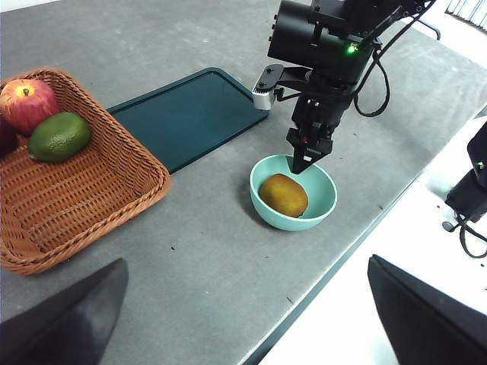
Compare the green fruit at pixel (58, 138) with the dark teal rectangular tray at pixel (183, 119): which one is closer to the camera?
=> green fruit
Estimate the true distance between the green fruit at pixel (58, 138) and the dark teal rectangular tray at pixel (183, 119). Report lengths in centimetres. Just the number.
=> 19.7
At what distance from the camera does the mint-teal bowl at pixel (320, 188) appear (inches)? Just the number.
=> 19.2
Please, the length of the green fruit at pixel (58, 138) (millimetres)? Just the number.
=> 82
